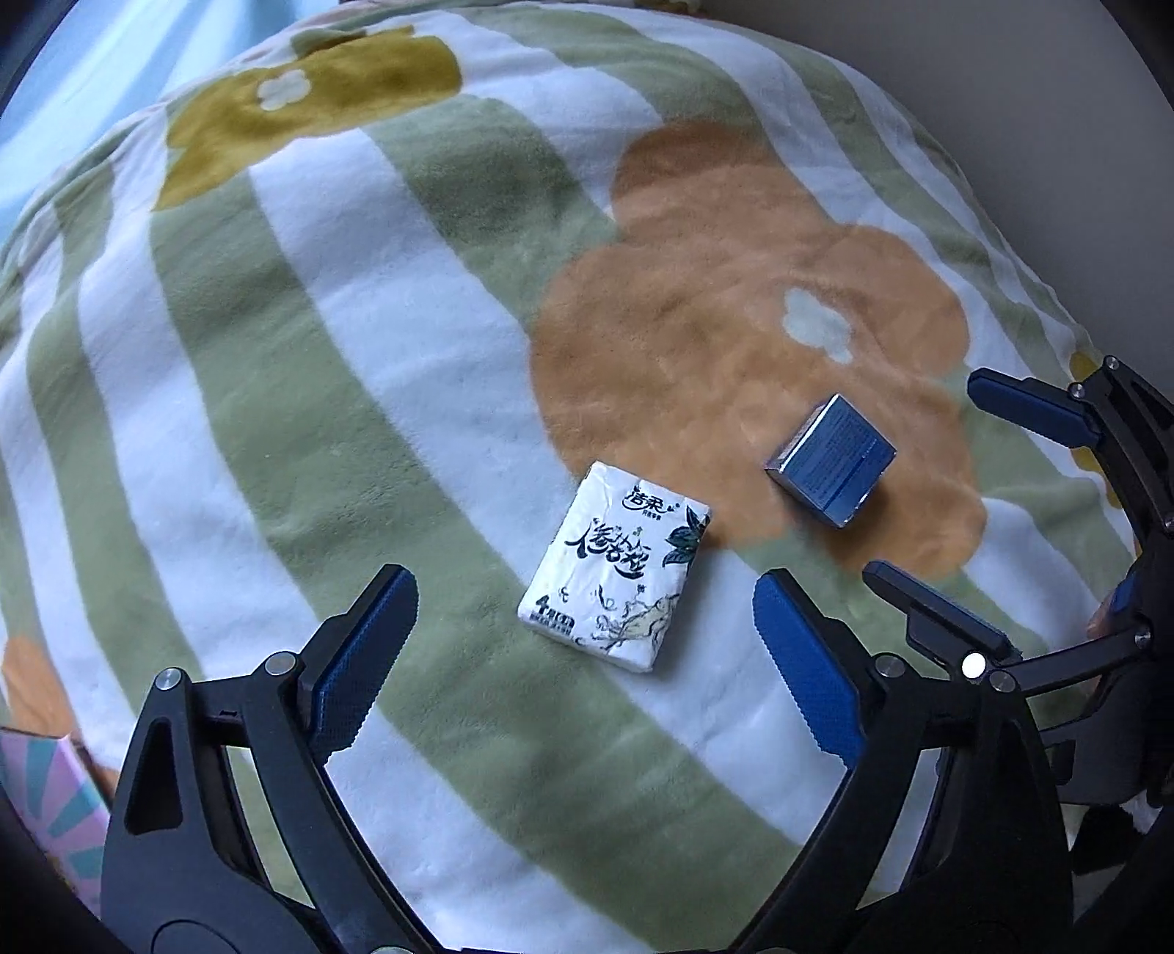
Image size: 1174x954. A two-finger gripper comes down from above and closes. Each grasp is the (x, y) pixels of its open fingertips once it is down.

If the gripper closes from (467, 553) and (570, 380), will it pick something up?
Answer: No

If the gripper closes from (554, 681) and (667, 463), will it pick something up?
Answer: Yes

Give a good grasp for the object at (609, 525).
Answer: [[525, 522], [698, 605]]

